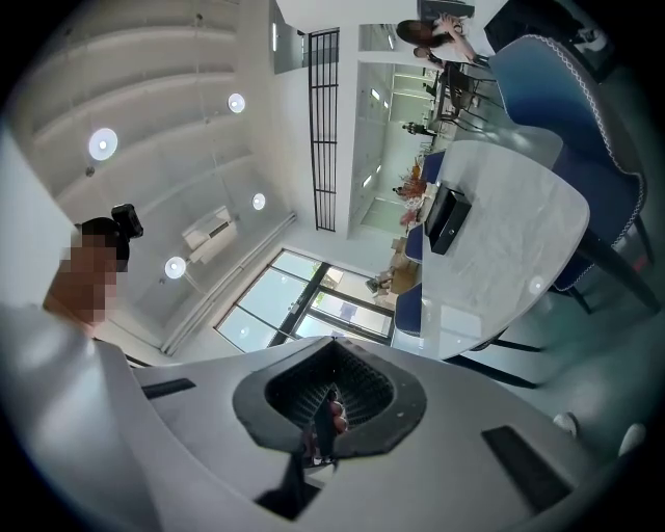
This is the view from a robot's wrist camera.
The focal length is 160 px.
**Question:** Measure the straight-line distance from the spot at (382, 126) to the spot at (410, 297). Report lengths in m. No need to be exact. Leave out the unit.
**Answer:** 6.0

**Question:** Compute the depth of the spot at (370, 265) in camera coordinates. Report lengths in m. No need to be exact. Leave out the unit.
**Answer:** 4.7

**Question:** From this vantage point, how far off is the spot at (410, 297), in m? No need to be exact. Leave out the unit.
**Answer:** 0.8

**Question:** How far back from the lens is the spot at (206, 231), in m? No need to be exact. Leave out the unit.
**Answer:** 3.4

**Question:** Work out how far the spot at (309, 204) is from the camera's viewpoint. Report lengths in m. No need to be exact. Leave out the unit.
**Answer:** 5.3

**Question:** Could you estimate how far the spot at (318, 135) is from the camera, in m? No need to be exact. Leave out the unit.
**Answer:** 3.6

**Question:** Distance of the spot at (370, 265) relative to the spot at (216, 350), in m? No need to be exact. Leave out the unit.
**Answer:** 4.8

